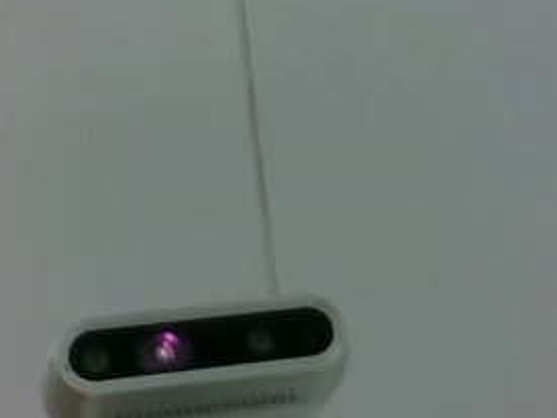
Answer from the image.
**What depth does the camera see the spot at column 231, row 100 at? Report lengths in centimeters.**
around 82.1 centimeters

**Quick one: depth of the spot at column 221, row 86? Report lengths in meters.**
around 0.822 meters

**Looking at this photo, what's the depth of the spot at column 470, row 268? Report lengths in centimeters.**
around 83.1 centimeters

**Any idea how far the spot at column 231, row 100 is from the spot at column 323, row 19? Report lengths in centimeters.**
around 8.3 centimeters

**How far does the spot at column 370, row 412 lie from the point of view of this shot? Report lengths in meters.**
around 0.817 meters

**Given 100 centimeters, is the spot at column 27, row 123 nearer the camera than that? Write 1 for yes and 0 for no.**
1

